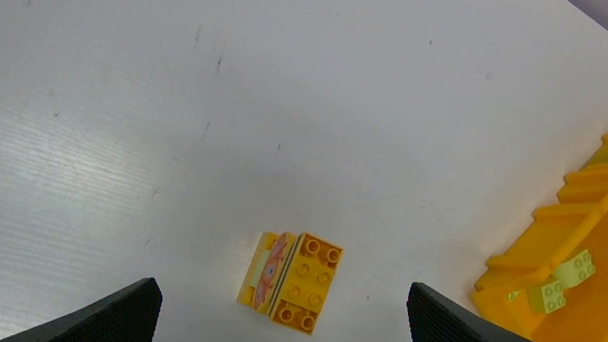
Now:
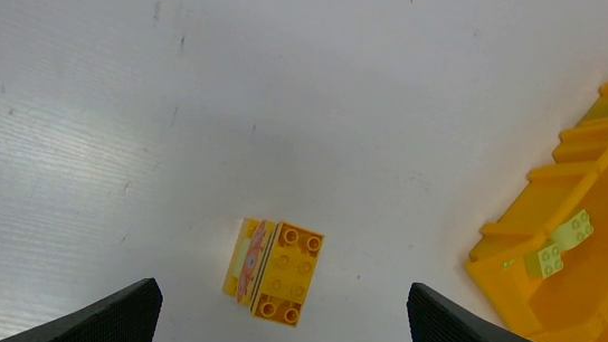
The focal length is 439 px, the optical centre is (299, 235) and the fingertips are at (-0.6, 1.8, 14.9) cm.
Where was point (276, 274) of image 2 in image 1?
[296, 281]
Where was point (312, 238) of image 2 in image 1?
[332, 250]
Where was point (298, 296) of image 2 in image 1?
[316, 305]
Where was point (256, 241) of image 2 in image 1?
[276, 252]
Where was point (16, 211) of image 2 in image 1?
[50, 207]
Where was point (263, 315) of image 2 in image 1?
[281, 320]
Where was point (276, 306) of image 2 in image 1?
[294, 313]
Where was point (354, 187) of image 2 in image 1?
[369, 211]
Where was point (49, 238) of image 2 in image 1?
[78, 235]
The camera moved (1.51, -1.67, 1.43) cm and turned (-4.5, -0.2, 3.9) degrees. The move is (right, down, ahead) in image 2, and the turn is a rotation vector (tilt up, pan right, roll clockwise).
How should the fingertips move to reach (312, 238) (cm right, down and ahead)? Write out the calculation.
Same point in image 1: (332, 250)
Lens distortion: small
Corrected for the turn = (332, 250) rotated by (4.5, 0.2, -3.9) degrees = (333, 213)
Disparity in y = 213 - 238 = -25 px
Pixels from centre = 213 - 235 = -22 px
Depth = (focal length · move down - pixels from centre · move ahead) / disparity = (439 · (-1.67) - (-22) · 1.43) / (-25) = (-733.13 - (-31.46)) / (-25) = -701.67 / (-25) = 28.1 cm
Right of the camera = (x - centre x) · depth / focal length = (312 - 299) · 28.1 / 439 = 0.8 cm
Down from the camera = (y - centre y) · depth / focal length = (238 - 235) · 28.1 / 439 = 0.2 cm
Offset = (right, down, depth) - fingertips = (0.8, 0.2, 28.1) - (-0.6, 1.8, 14.9) = (1.4, -1.6, 13.2) cm
Would the fingertips close on that exact spot? no
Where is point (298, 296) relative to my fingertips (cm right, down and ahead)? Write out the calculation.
Same point in image 1: (316, 305)
Lens distortion: small
Corrected for the turn = (316, 305) rotated by (4.5, 0.2, -3.9) degrees = (321, 269)
Disparity in y = 269 - 296 = -27 px
Pixels from centre = 269 - 235 = 34 px
Depth = (focal length · move down - pixels from centre · move ahead) / disparity = (439 · (-1.67) - 34 · 1.43) / (-27) = (-733.13 - 48.62) / (-27) = -781.75 / (-27) = 29.0 cm
Right of the camera = (x - centre x) · depth / focal length = (298 - 299) · 29.0 / 439 = -0.1 cm
Down from the camera = (y - centre y) · depth / focal length = (296 - 235) · 29.0 / 439 = 4.0 cm
Offset = (right, down, depth) - fingertips = (-0.1, 4.0, 29.0) - (-0.6, 1.8, 14.9) = (0.5, 2.2, 14.1) cm
Would the fingertips close on that exact spot? no
